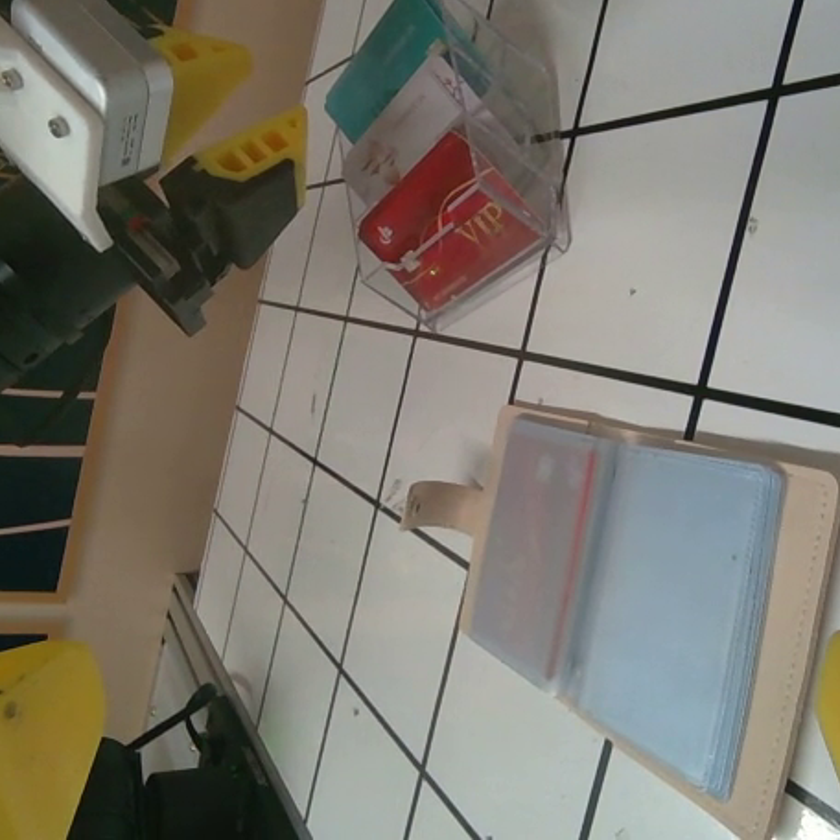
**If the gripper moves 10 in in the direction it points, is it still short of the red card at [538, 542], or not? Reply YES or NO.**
NO

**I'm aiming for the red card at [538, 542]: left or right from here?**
Right

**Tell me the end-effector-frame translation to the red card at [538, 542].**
Right: 1.4 in / down: 4.0 in / forward: 6.3 in

